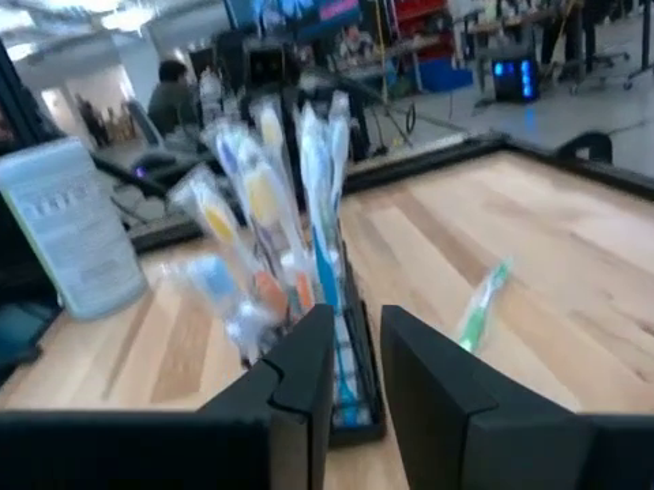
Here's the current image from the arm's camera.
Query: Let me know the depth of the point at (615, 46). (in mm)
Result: Approximately 4851 mm.
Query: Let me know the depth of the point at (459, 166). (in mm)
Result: Approximately 747 mm.
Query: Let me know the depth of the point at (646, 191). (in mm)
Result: Approximately 486 mm.
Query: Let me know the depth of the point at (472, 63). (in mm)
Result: Approximately 5562 mm.
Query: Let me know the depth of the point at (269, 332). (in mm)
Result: Approximately 207 mm.
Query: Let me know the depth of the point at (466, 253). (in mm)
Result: Approximately 479 mm.
